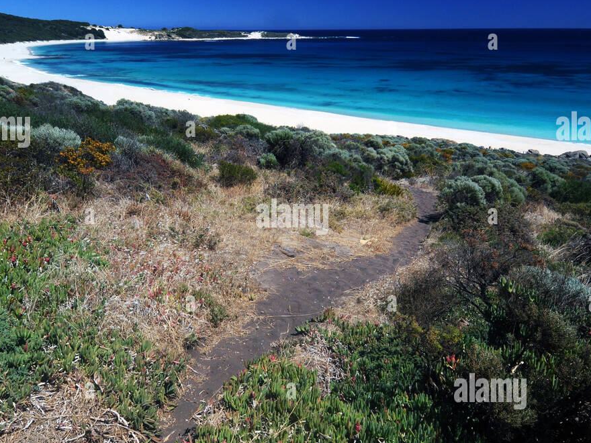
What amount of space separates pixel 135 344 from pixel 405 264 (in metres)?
5.38

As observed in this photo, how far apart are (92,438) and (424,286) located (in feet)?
15.0

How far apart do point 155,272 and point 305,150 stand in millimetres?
8944

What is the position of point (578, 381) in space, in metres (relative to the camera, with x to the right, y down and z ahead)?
(2.23, 1.26, 3.05)

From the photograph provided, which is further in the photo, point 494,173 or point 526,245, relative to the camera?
point 494,173

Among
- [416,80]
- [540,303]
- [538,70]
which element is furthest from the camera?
[538,70]

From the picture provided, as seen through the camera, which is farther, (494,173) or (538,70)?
(538,70)

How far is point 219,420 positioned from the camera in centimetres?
363

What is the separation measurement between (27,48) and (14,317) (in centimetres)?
9955

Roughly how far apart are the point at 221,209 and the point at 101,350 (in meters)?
5.17

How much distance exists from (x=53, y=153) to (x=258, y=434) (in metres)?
7.39

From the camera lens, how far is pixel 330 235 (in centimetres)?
899

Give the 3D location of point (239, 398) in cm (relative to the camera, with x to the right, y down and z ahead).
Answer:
(-56, 177, 384)

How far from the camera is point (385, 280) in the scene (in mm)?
6961

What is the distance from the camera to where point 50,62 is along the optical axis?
60.3 meters

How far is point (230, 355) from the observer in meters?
4.83

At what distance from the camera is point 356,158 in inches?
597

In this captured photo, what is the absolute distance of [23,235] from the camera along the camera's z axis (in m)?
5.53

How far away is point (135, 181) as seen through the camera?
27.9 feet

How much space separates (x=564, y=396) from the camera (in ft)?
10.2

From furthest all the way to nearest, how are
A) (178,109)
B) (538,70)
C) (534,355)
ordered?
(538,70) → (178,109) → (534,355)

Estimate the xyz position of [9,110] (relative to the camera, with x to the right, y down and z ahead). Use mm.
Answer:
(-7486, -2885, 10503)

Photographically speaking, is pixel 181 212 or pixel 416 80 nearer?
pixel 181 212
